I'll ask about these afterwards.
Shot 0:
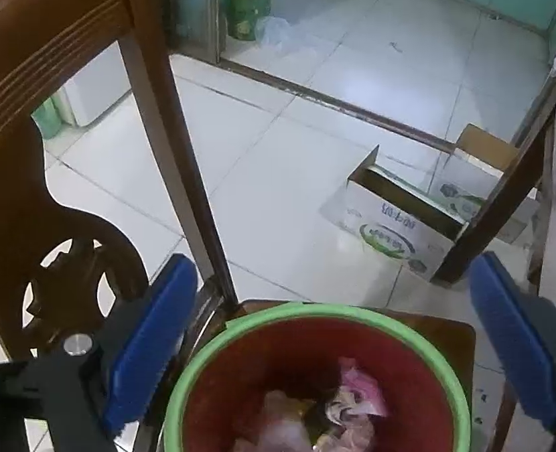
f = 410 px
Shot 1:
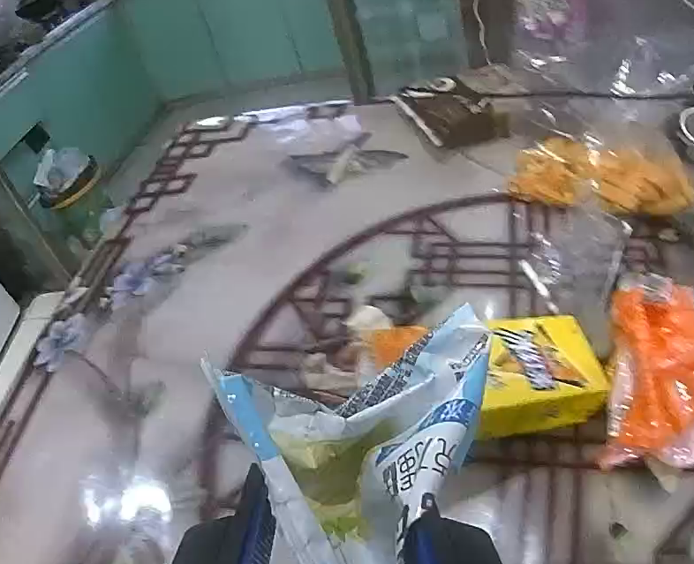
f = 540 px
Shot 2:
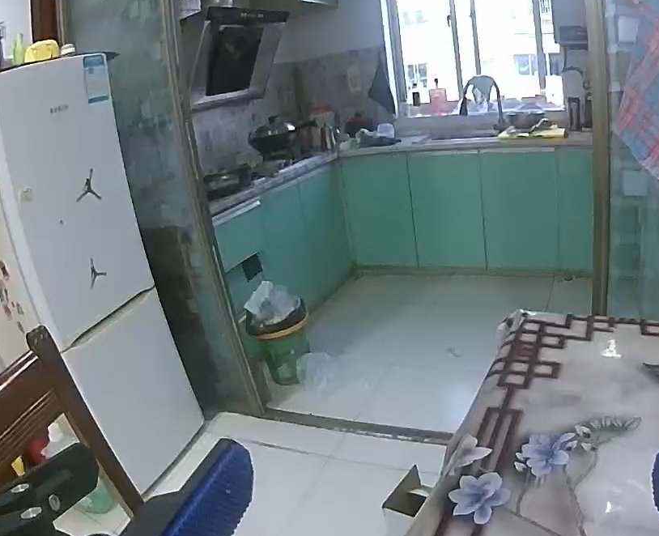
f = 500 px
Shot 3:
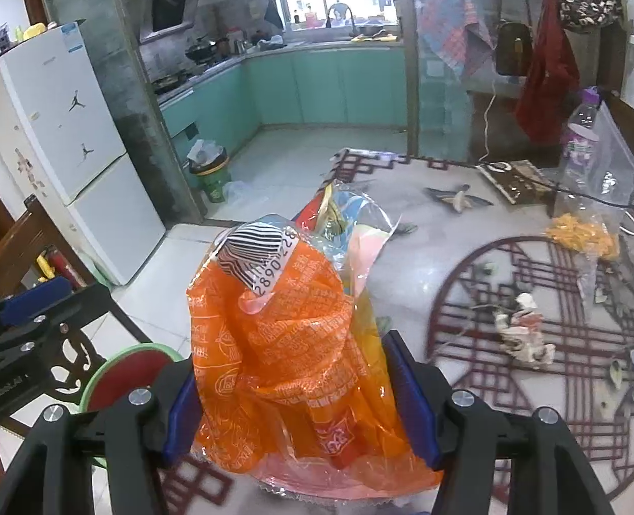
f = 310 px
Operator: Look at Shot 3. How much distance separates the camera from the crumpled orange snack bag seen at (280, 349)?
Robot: Roughly 8.4 centimetres
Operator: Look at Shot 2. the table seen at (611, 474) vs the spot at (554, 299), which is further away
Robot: The spot at (554, 299)
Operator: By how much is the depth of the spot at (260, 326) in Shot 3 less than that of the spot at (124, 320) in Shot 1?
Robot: 37.6 centimetres
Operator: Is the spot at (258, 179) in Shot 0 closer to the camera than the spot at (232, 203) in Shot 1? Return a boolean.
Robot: False
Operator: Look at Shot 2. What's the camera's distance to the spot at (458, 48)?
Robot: Roughly 292.5 centimetres
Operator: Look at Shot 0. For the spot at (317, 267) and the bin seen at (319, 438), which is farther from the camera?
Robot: The spot at (317, 267)
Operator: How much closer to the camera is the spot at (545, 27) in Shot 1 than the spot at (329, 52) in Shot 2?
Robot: 285.0 centimetres
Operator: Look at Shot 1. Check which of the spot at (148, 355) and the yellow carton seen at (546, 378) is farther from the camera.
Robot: The spot at (148, 355)
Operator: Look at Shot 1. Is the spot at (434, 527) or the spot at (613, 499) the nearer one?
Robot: The spot at (434, 527)
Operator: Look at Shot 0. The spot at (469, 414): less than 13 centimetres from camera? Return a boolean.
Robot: False
